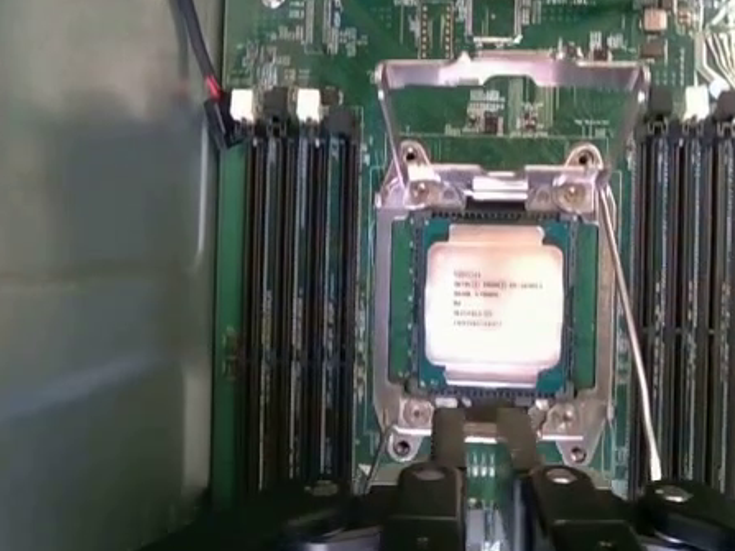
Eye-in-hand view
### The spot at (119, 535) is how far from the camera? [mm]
179

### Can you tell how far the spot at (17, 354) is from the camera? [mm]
132

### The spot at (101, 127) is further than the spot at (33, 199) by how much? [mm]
22

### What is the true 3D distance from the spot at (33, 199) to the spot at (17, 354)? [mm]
30

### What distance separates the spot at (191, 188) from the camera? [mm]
206

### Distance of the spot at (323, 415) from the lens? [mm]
214

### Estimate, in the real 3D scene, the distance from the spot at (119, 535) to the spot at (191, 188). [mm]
100

